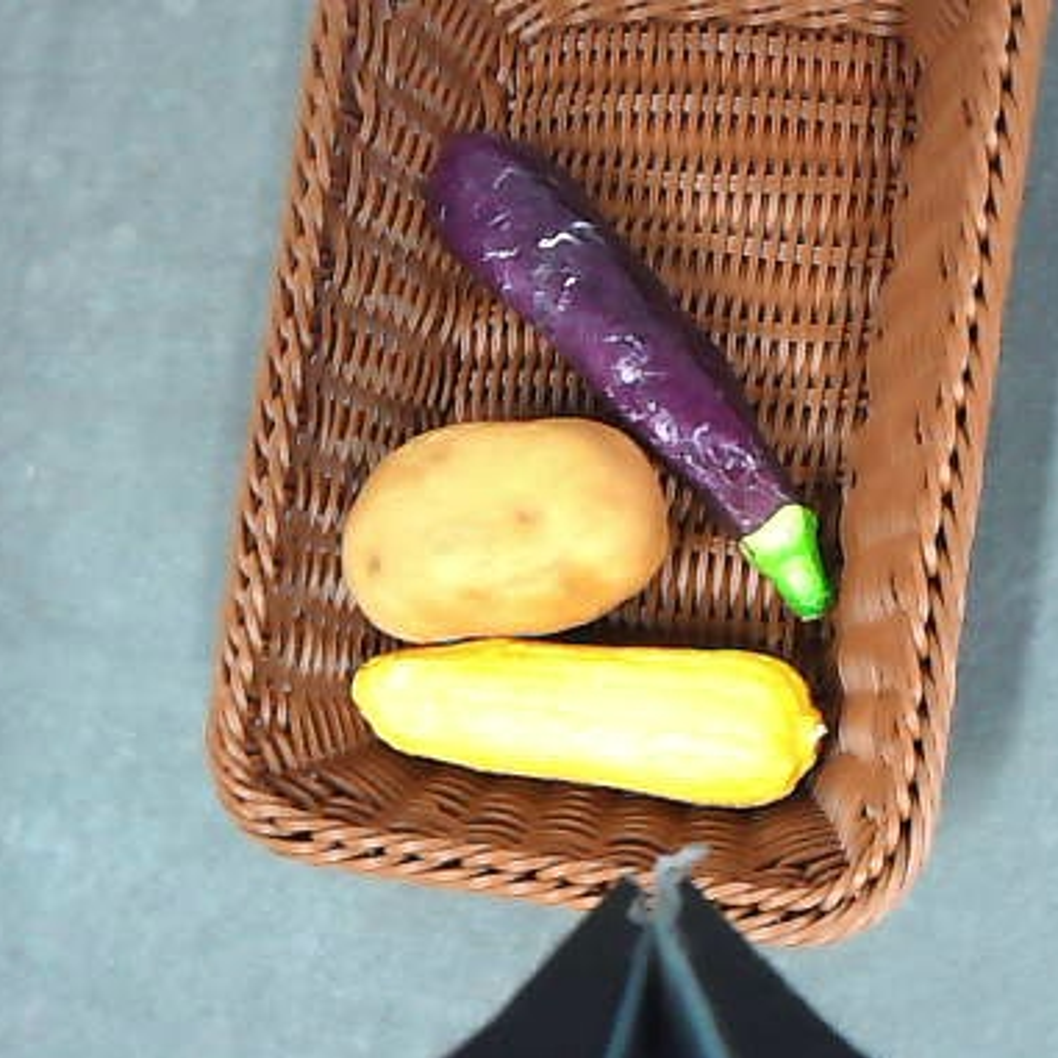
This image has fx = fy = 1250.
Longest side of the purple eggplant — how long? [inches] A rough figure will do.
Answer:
6 inches.
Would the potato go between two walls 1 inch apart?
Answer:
No.
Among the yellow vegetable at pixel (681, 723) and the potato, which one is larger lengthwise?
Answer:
The yellow vegetable.
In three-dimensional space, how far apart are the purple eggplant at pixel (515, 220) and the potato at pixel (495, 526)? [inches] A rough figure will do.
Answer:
4 inches.
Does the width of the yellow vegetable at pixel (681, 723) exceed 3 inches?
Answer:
No.
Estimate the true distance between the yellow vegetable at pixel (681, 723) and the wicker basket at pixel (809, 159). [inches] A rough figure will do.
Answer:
7 inches.
